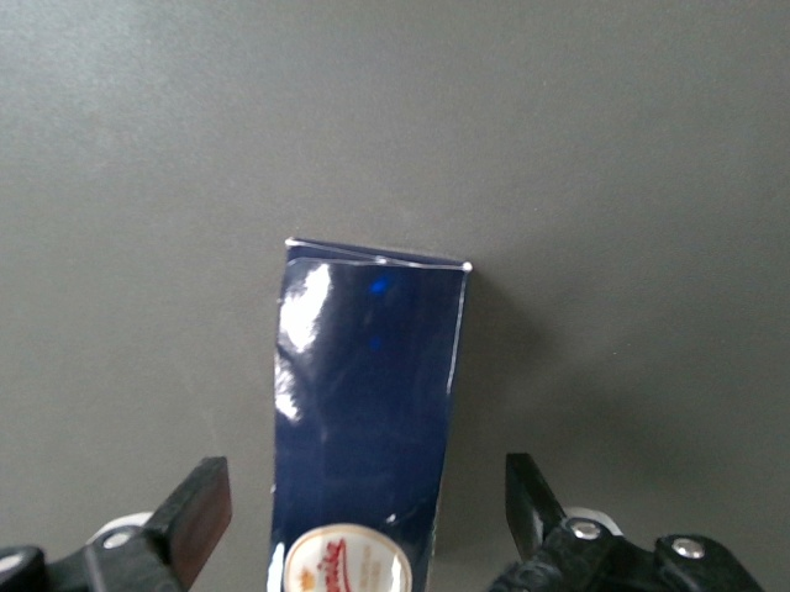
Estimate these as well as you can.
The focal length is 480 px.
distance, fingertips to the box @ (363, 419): 3.8 centimeters
